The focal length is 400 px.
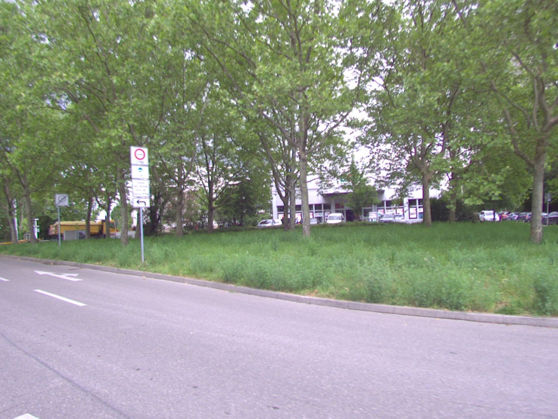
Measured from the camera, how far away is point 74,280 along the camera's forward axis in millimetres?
11545

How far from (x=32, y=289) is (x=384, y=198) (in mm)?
52976

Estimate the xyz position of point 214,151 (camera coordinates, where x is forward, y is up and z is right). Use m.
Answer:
(44.01, 6.12, -6.96)

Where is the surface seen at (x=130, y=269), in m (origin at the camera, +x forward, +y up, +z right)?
(12.94, -1.87, -4.74)

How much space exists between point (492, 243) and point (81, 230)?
44996mm

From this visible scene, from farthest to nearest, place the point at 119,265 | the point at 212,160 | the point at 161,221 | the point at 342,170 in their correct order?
the point at 161,221, the point at 212,160, the point at 342,170, the point at 119,265

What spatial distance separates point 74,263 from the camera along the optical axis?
16104 mm

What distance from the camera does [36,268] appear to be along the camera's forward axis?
16.0m

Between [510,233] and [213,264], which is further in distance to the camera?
[510,233]

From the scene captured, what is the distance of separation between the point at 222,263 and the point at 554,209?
6701 cm

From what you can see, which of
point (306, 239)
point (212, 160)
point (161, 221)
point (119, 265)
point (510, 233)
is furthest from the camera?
point (161, 221)

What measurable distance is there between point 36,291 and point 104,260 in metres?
6.04

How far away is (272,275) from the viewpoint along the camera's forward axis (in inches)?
321

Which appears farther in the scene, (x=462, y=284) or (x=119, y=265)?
(x=119, y=265)

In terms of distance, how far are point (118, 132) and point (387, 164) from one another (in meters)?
25.4

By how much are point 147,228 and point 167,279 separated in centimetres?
4308

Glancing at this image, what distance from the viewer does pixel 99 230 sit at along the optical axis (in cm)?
5330

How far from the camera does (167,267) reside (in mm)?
12258

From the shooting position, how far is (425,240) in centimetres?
1540

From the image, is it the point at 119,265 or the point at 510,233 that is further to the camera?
the point at 510,233

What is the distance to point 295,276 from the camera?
26.7ft

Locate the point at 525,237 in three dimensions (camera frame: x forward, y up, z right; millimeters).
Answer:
(15022, -1031, 9298)

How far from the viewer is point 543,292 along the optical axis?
5.81 meters
